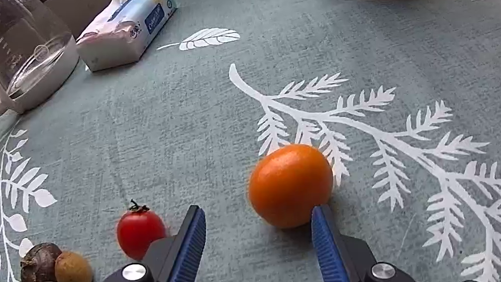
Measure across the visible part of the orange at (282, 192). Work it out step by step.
Physical size ≈ 4.2 cm
Endpoints: (260, 216), (321, 152)
Size in pixels = √((321 − 260)² + (216 − 152)²) = 88 px
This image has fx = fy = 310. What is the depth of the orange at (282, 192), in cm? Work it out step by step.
Depth = focal length × physical size ÷ size in pixels = 310 × 4.2 ÷ 88 = 14.8 cm
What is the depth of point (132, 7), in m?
0.338
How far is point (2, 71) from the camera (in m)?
0.335
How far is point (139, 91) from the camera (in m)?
0.276
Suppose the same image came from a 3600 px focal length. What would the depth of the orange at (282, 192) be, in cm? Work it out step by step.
Depth = focal length × physical size ÷ size in pixels = 3600 × 4.2 ÷ 88 = 171.8 cm
